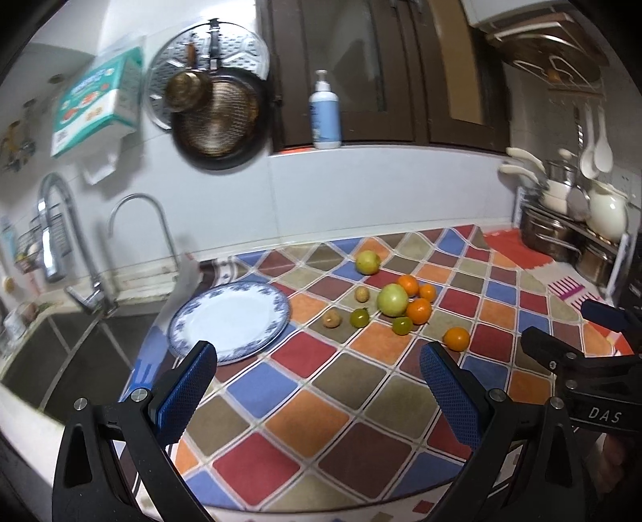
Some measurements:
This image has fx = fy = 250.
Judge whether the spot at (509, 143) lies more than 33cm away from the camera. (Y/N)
Y
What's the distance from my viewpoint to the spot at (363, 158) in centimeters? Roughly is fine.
49
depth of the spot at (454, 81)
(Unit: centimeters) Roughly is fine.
45
